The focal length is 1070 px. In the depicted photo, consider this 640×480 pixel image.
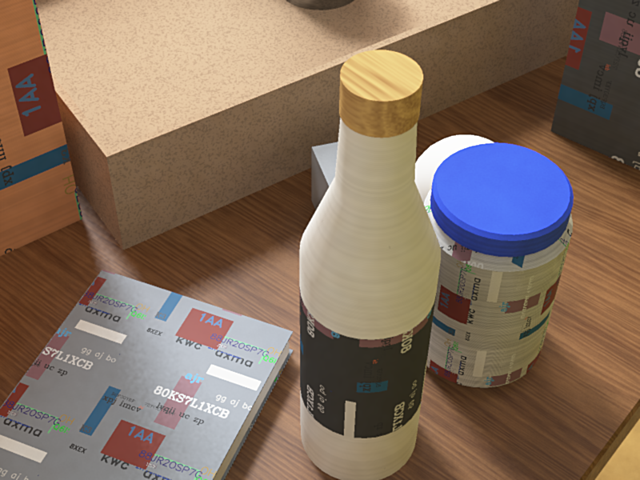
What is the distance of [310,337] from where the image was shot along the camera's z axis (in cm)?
46.9

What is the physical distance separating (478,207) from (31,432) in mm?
246

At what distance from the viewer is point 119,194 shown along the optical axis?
60.9 centimetres

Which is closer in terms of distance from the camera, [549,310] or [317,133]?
[549,310]

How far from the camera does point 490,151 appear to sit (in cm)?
52.7

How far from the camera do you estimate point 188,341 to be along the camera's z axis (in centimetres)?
57.1

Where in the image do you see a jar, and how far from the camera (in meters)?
[496,260], 0.499 meters

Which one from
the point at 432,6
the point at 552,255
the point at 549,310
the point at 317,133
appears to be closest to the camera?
the point at 552,255

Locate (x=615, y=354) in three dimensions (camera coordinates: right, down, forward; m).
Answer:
(0.163, 0.063, 0.589)

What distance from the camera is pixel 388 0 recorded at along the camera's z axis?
0.818 meters

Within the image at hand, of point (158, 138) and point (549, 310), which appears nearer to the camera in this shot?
point (549, 310)

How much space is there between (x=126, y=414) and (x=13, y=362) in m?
0.084

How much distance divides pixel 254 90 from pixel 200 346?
0.776ft

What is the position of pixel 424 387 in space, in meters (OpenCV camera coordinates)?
(0.056, 0.079, 0.572)

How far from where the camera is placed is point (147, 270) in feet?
2.061

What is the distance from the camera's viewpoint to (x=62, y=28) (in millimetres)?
789

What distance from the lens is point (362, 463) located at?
519 mm

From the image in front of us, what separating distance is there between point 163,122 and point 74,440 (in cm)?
26.1
